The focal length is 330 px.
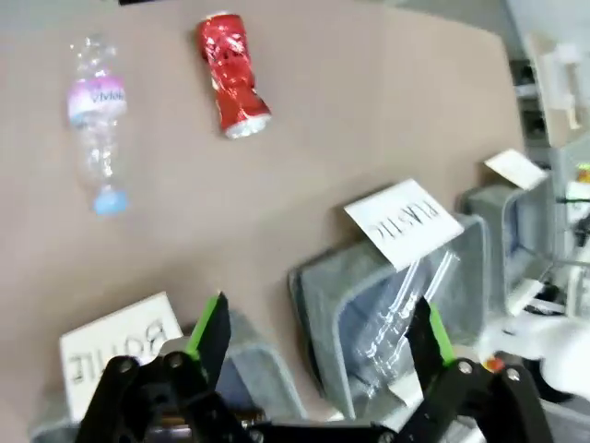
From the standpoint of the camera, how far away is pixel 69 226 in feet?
0.70

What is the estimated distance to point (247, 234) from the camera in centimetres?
30.5

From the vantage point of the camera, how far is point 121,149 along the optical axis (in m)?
0.23

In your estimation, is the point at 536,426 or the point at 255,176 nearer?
the point at 536,426

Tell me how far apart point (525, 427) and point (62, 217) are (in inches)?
11.45

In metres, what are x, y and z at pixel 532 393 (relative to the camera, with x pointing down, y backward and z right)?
(0.045, -0.074, 0.068)

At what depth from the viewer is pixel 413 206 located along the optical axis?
1.105 feet

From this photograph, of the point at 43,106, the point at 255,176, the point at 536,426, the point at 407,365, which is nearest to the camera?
the point at 536,426

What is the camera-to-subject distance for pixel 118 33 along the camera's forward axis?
8.69 inches

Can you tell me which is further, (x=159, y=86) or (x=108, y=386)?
(x=159, y=86)

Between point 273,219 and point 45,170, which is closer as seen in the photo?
point 45,170

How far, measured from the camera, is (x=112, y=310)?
236 millimetres

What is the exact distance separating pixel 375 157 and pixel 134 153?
28.3 centimetres

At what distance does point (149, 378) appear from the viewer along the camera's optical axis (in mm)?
90

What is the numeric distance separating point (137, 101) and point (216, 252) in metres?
0.15

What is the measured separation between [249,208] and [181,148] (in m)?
0.08

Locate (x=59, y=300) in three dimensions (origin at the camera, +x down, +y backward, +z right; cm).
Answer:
(4.8, -20.9, -18.9)

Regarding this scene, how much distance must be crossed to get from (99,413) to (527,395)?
12.0 cm

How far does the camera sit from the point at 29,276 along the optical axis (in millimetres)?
194

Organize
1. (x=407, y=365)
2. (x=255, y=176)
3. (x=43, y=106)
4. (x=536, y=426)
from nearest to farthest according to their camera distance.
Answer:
(x=536, y=426)
(x=43, y=106)
(x=255, y=176)
(x=407, y=365)

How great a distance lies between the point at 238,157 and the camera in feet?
0.97

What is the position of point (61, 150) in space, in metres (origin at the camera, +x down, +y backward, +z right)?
(-0.069, -0.206, -0.188)

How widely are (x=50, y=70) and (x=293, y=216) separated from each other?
270 millimetres
